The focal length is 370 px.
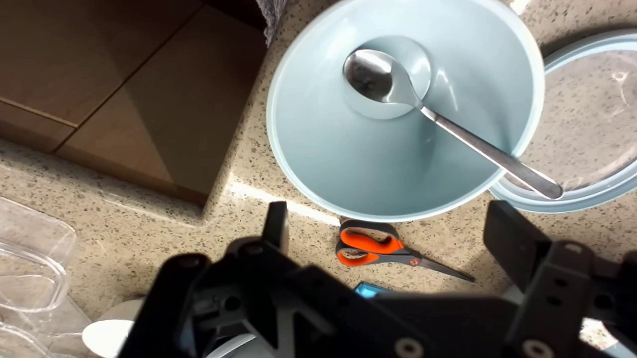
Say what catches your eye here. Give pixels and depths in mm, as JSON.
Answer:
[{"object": "metal spoon", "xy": [472, 141], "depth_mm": 279}, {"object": "blue bowl", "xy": [398, 159], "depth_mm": 348}]

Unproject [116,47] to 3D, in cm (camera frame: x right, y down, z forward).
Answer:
(-35.7, -23.0, 63.7)

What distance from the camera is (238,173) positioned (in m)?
0.38

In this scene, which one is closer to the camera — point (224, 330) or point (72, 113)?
point (224, 330)

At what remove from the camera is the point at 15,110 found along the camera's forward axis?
1.476 ft

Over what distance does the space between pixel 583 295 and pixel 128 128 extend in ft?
1.80

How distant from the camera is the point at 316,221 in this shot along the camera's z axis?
0.42m

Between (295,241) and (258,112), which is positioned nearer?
(258,112)

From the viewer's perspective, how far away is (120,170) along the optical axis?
44.9 cm

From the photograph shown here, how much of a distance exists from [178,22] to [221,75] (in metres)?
0.20

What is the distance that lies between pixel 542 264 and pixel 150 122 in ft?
1.82

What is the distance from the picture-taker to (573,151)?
35.5 cm

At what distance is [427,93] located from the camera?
1.051ft

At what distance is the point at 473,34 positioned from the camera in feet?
0.88

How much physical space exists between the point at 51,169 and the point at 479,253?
0.50m

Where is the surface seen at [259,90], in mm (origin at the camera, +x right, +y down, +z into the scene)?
(-55, -80, 325)

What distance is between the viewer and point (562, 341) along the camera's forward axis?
70mm

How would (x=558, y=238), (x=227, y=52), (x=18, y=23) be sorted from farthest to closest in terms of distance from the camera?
(x=227, y=52), (x=18, y=23), (x=558, y=238)
